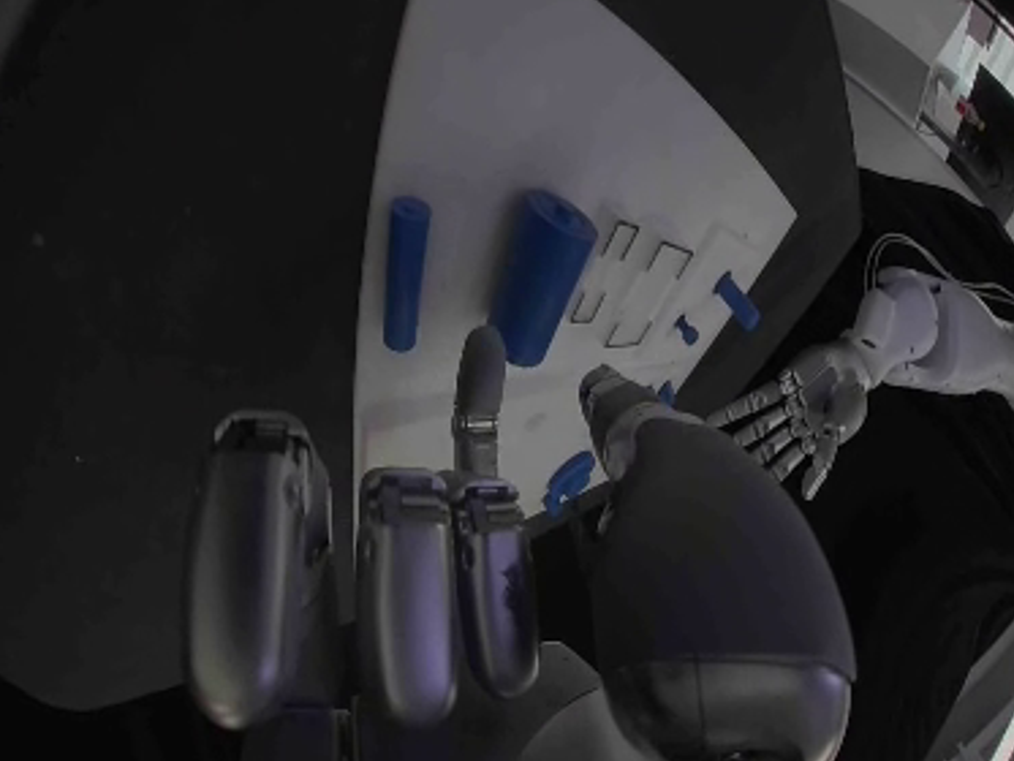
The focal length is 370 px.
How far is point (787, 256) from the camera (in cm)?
35.0
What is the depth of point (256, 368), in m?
0.12
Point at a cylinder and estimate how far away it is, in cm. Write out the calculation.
Pixel: (539, 273)
Edge pixels: (501, 265), (570, 295)
Apparent size = sqrt((570 - 501)^2 + (295 - 265)^2) = 75 px
Actual size: about 3.0 cm
Distance = focal length * actual size / apparent size = 370 * 3.0 / 75 = 14.8 cm
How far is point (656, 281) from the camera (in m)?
0.21
